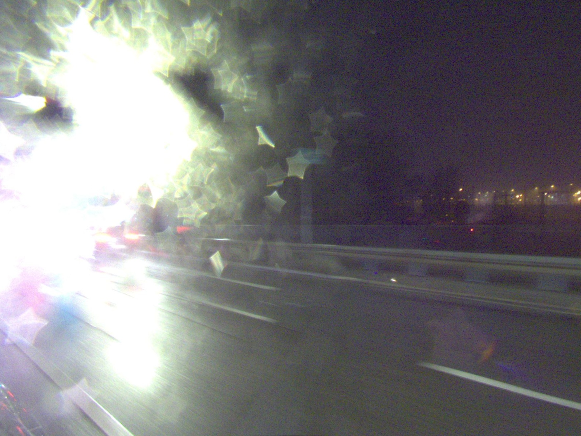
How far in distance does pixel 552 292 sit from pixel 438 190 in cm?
6641

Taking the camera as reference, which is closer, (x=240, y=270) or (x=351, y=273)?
(x=351, y=273)

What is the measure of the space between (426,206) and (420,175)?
17516mm

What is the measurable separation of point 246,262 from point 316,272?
3.17 meters

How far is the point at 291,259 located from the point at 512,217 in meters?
33.7

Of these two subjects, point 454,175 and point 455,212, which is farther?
point 454,175

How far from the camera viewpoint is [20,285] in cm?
896

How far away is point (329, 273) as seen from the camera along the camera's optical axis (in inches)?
374

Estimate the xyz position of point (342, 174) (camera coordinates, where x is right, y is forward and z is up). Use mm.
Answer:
(2760, 19061, 2213)

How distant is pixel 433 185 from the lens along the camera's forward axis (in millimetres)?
68915

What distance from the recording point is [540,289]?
6.69 metres

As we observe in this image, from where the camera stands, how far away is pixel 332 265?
32.8ft

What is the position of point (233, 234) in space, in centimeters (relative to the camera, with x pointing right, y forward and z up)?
(-339, 2179, -94)

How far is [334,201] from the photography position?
76.9 ft

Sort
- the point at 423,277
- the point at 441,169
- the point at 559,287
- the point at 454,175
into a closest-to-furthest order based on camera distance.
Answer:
the point at 559,287, the point at 423,277, the point at 454,175, the point at 441,169

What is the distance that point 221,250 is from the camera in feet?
55.9

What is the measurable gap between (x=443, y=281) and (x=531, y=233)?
3.25 m

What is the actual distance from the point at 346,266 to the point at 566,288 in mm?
4908

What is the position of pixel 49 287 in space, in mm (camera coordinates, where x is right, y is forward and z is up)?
(-5608, 8461, -1580)

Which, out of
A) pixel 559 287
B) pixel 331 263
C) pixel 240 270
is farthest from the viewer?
pixel 240 270

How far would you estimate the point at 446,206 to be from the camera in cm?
6646

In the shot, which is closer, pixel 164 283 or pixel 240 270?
pixel 240 270

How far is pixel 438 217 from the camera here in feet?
228
